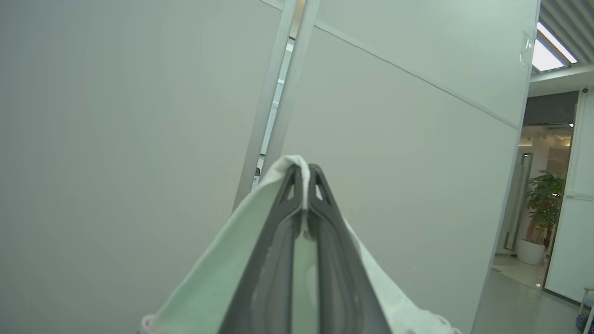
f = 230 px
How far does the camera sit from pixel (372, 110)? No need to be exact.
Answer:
65 centimeters
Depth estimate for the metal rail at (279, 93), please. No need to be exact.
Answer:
55 centimeters
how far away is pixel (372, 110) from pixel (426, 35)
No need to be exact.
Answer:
30 centimeters
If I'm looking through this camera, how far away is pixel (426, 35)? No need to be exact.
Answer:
68 centimeters
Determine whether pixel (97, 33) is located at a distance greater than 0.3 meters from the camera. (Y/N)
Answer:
Y
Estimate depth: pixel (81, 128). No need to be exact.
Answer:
43 centimeters
